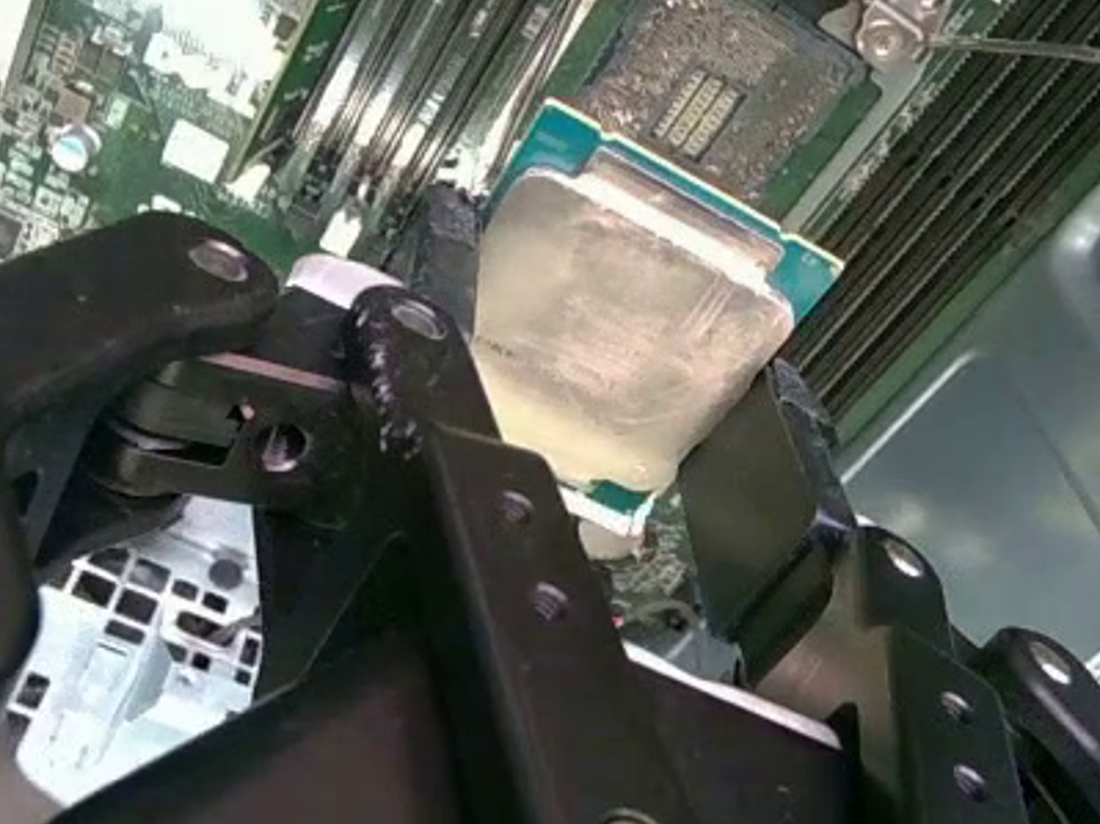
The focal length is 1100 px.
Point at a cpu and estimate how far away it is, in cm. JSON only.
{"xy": [638, 329], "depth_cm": 14.4}
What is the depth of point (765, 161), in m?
0.251
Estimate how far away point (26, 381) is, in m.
0.078
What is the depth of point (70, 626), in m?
0.307
